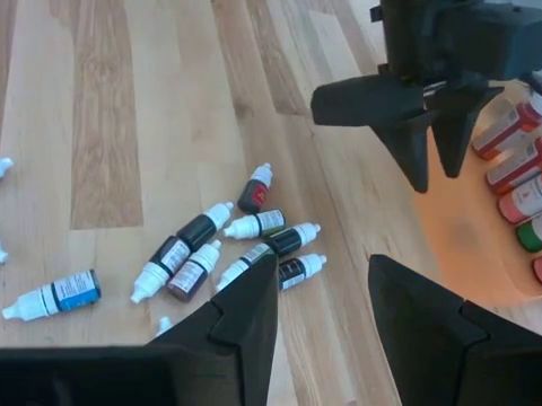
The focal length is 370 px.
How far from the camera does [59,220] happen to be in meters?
0.251

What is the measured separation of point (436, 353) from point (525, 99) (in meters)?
0.441

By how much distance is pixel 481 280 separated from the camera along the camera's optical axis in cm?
34.9

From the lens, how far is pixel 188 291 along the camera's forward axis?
0.239m

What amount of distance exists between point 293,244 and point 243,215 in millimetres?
47

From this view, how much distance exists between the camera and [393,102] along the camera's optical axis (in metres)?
0.236

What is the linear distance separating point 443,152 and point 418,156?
0.052 metres

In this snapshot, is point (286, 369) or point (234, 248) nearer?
point (286, 369)

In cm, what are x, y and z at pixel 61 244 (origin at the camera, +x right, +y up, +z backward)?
(-13.6, -2.7, -24.5)

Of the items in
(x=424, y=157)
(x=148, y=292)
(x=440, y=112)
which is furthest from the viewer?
(x=440, y=112)

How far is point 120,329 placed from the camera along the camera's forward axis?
232mm

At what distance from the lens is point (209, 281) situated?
0.264 meters

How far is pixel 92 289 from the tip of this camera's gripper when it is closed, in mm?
169

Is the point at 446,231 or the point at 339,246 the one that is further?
the point at 446,231

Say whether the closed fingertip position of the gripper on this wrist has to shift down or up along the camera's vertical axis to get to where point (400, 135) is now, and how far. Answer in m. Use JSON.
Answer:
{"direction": "up", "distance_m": 0.070}

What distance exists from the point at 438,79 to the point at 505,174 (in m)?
0.218

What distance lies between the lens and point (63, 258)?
0.241 m

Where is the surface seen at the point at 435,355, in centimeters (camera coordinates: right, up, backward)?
(3.1, -2.9, -6.6)

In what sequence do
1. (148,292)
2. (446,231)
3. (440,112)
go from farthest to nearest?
1. (446,231)
2. (440,112)
3. (148,292)

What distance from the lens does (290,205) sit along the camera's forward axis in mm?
319

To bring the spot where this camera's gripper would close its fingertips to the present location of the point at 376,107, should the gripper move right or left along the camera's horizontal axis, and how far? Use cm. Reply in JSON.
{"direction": "right", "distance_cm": 5.2}

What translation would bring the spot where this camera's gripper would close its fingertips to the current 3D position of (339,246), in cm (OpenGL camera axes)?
(4.3, -1.9, -20.6)

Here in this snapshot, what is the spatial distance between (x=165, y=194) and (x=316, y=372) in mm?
172

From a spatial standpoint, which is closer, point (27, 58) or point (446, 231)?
point (27, 58)

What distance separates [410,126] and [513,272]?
8.99 inches

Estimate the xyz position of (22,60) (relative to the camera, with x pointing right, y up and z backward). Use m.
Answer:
(-0.199, 0.115, -0.302)

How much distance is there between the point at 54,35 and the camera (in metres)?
0.325
